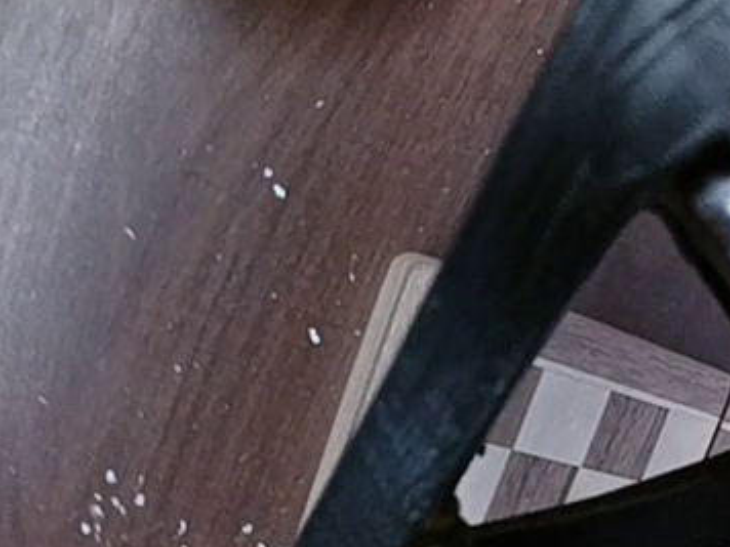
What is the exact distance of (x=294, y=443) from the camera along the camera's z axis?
24.1cm

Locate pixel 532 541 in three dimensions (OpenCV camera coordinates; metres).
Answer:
(0.019, 0.031, 0.075)

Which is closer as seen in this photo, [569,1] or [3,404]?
[3,404]

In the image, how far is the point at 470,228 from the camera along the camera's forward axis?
0.165 feet

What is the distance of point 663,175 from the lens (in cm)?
4.1

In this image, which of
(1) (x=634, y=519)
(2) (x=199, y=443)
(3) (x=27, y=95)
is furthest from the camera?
(2) (x=199, y=443)

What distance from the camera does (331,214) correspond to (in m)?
0.235

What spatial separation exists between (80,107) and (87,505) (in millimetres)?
136

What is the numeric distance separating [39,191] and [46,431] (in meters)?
0.081

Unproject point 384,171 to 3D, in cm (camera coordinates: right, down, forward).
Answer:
(0.6, -3.5, 23.8)

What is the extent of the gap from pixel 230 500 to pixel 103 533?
0.050 meters

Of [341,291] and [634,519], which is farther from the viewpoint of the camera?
[341,291]

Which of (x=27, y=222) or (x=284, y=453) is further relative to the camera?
(x=284, y=453)

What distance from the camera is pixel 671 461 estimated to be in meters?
0.247

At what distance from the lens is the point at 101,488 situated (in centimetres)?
22.8

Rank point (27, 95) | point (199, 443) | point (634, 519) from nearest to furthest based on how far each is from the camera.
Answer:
point (634, 519) < point (27, 95) < point (199, 443)

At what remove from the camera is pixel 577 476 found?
23.9 cm

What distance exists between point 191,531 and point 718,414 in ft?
0.686

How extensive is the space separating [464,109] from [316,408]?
0.385 ft

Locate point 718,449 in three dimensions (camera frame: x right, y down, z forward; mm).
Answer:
(143, 72, 252)

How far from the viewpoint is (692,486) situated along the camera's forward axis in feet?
0.232

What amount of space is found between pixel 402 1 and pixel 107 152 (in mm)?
112

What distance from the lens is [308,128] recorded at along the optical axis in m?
0.230
